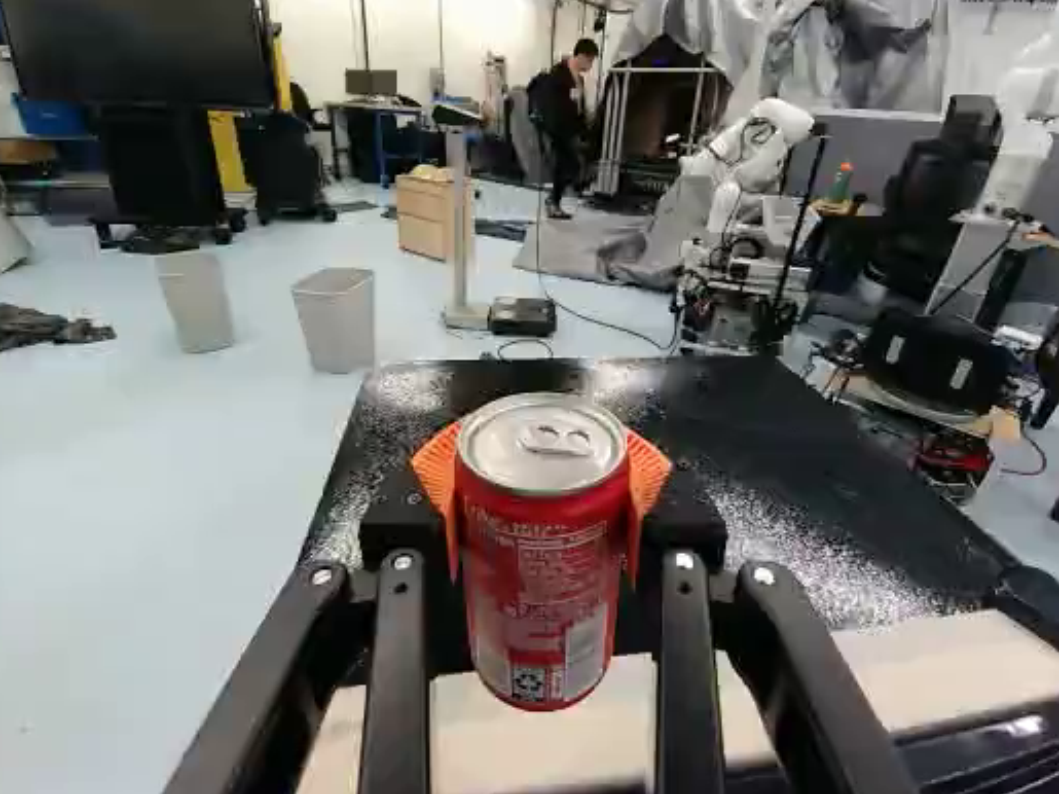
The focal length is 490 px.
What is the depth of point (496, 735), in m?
0.219
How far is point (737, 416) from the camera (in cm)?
46.6
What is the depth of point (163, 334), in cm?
231.9
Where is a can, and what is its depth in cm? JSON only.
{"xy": [539, 457], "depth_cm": 14.9}
